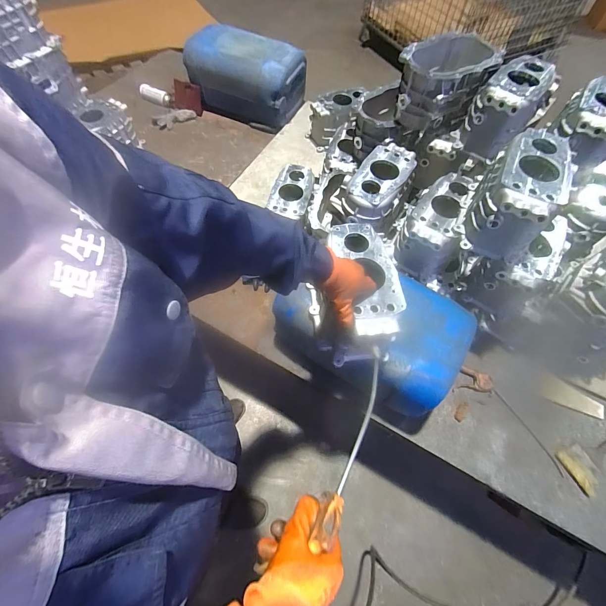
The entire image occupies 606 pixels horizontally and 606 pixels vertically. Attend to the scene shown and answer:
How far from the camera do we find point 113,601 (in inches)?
6.06

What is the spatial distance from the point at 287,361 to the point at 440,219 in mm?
556

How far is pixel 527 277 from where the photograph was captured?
724 mm

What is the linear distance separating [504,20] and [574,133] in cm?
193.9

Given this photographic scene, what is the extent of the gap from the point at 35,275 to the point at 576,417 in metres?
1.24

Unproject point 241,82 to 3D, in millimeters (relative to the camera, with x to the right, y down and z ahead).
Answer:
(-256, -916, 1315)

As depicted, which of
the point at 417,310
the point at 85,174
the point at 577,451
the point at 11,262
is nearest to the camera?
the point at 11,262

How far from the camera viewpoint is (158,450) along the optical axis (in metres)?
0.17

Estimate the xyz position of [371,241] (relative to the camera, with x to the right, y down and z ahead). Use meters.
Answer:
(0.143, -0.129, 0.666)

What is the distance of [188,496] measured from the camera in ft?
0.68

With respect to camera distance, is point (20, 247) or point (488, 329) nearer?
point (20, 247)

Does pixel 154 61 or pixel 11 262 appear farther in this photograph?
pixel 154 61

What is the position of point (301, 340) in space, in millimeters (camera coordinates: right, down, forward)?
(-5, 98, 832)

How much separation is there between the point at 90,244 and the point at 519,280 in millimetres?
822

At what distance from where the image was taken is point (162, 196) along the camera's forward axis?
26.7 centimetres

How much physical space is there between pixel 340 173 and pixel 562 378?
0.94 meters

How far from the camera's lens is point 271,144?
4.486 ft

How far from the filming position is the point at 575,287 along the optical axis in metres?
0.78

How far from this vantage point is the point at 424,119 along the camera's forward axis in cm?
91.2

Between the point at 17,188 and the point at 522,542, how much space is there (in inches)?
64.70

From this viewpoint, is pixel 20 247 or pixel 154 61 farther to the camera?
pixel 154 61

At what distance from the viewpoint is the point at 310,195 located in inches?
40.85

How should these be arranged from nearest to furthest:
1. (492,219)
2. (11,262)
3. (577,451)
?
(11,262)
(492,219)
(577,451)
